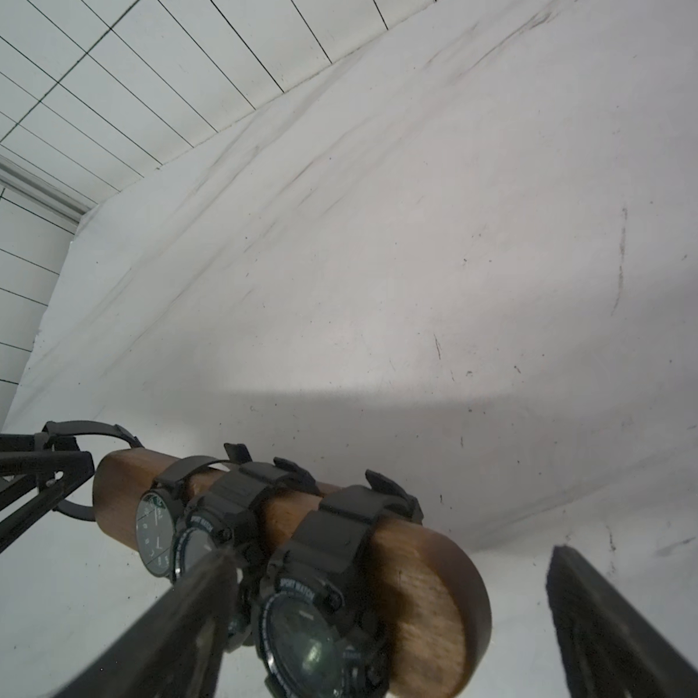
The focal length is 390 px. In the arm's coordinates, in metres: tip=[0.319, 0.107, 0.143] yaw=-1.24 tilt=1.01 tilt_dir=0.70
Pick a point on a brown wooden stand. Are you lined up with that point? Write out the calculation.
Brown wooden stand: at (426, 583)
Where the gripper would land, going straight down: (459, 566)
Offset right in the image ≈ -0.009 m
Offset up in the image ≈ -0.004 m
Image right, in the arm's axes = (cos(yaw), sin(yaw)) = (cos(-1.24), sin(-1.24)) = (0.325, -0.946)
Image up, in the arm's axes = (-sin(yaw), cos(yaw)) = (0.946, 0.325)
Move = offset right * image right + offset up * image up = -0.009 * (0.325, -0.946) + (-0.004) * (0.946, 0.325) = (-0.007, 0.007) m
New position = tip + move = (0.319, 0.107) + (-0.007, 0.007) = (0.312, 0.114) m
Distance to move = sqrt((-0.007)^2 + 0.007^2) = 0.010 m
Lined up (within 0.02 m)? 0.010 < 0.02, so yes
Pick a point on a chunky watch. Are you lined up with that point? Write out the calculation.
Chunky watch: at (220, 519)
Where the gripper would land, going straight down: (459, 566)
Offset right in the image ≈ -0.097 m
Offset up in the image ≈ 0.014 m
Image right, in the arm's axes = (cos(yaw), sin(yaw)) = (cos(-1.24), sin(-1.24)) = (0.325, -0.946)
Image up, in the arm's axes = (-sin(yaw), cos(yaw)) = (0.946, 0.325)
Move = offset right * image right + offset up * image up = -0.097 * (0.325, -0.946) + 0.014 * (0.946, 0.325) = (-0.018, 0.096) m
New position = tip + move = (0.319, 0.107) + (-0.018, 0.096) = (0.301, 0.203) m
Distance to move = sqrt((-0.018)^2 + 0.096^2) = 0.098 m
Lined up (within 0.02 m)? 0.098 >= 0.02, so no
